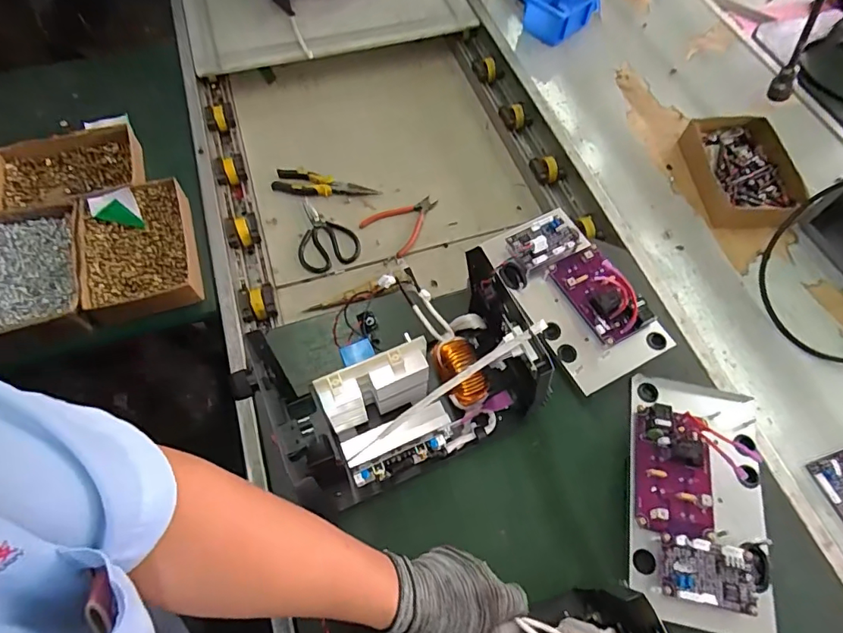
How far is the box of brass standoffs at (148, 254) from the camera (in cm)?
73.2
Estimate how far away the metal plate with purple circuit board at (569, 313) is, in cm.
66.4
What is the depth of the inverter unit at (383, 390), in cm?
53.9
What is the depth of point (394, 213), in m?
0.900
